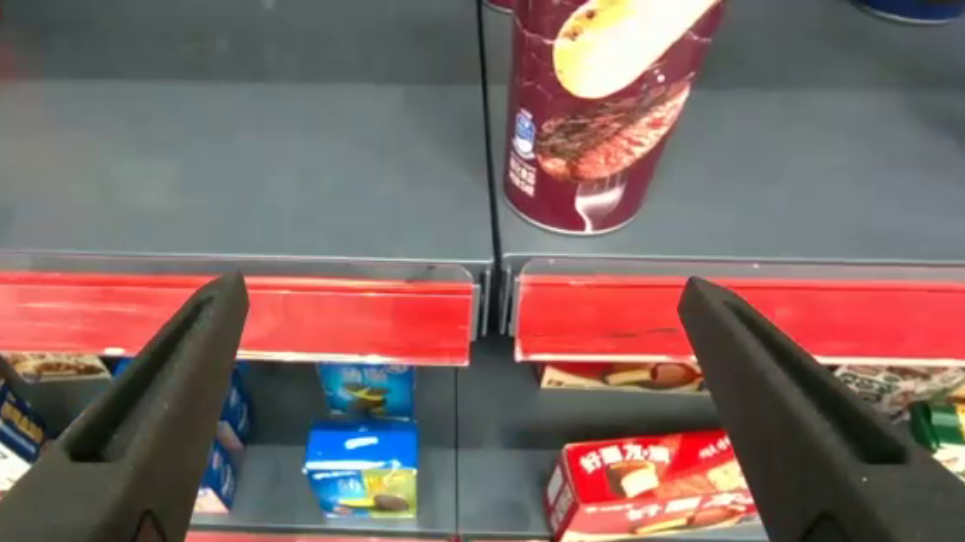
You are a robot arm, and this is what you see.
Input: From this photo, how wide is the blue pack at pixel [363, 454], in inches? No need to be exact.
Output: About 4 in
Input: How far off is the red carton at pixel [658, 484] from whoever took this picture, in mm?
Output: About 476 mm
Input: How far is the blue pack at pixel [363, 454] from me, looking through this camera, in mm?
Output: About 473 mm
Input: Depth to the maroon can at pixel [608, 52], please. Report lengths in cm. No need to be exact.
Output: About 18 cm
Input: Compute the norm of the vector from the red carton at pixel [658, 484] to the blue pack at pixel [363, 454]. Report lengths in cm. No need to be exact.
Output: About 25 cm
